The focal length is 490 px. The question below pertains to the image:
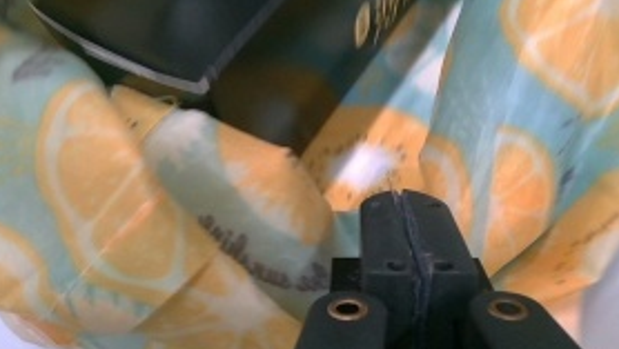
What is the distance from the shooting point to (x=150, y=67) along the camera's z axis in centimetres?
9.4

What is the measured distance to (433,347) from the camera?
73mm

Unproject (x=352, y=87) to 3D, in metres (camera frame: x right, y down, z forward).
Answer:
(0.014, -0.027, 0.153)

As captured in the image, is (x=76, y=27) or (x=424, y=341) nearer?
(x=424, y=341)

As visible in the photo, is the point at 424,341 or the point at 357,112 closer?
the point at 424,341

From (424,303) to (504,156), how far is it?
0.034 metres

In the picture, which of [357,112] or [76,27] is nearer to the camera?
[76,27]

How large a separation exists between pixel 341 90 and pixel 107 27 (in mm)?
70

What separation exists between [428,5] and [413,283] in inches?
4.79

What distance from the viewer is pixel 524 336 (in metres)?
0.060

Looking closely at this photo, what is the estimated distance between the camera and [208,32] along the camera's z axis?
0.320 feet

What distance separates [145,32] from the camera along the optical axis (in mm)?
97

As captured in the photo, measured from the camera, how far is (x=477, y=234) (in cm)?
8.8

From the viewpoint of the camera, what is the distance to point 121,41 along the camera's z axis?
96mm

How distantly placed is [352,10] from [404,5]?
3.5 centimetres

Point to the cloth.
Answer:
[132, 192]

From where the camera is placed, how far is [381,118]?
14.6 centimetres

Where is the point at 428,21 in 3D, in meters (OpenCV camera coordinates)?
(0.040, -0.051, 0.163)
